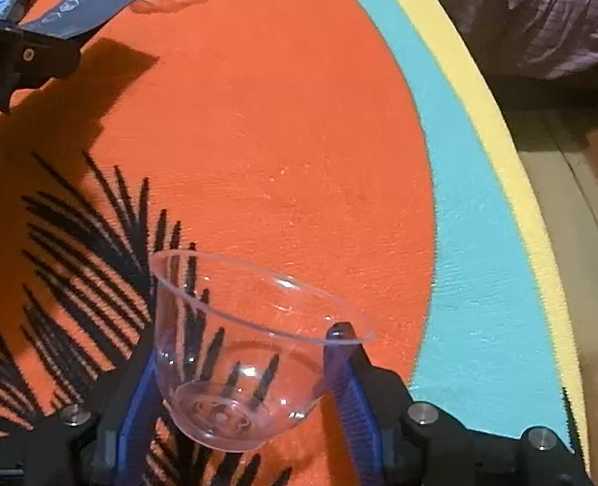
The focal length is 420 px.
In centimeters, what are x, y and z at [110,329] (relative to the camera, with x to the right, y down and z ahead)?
(-7.8, 3.7, 15.9)

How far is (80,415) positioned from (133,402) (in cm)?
1.2

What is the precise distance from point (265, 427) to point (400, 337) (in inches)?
3.53

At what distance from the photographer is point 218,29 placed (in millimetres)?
236

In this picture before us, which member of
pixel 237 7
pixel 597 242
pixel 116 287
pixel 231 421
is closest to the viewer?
pixel 231 421

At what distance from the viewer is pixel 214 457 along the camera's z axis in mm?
144

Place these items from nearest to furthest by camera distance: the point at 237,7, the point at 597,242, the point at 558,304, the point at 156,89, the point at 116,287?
the point at 116,287 → the point at 558,304 → the point at 156,89 → the point at 237,7 → the point at 597,242

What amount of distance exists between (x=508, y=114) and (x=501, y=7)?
0.456 m

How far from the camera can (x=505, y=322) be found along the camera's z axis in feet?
0.589

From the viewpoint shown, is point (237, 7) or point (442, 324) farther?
point (237, 7)

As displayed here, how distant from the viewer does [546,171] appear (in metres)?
0.908

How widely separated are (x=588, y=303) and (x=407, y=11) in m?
0.841

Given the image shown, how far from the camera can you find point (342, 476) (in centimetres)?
14.7

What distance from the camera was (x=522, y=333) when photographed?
17.8 cm

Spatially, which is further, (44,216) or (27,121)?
(27,121)

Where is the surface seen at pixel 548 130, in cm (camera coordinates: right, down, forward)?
(68.9, -29.3, 96.3)

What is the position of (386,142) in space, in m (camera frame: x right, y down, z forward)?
(0.047, -0.052, 0.212)

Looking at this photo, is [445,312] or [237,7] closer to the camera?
[445,312]

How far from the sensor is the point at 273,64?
0.227 m

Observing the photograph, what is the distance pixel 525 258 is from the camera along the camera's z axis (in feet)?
0.637

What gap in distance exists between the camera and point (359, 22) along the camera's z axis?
0.253 metres

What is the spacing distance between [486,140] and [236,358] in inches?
7.86

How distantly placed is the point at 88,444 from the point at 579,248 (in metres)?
1.051
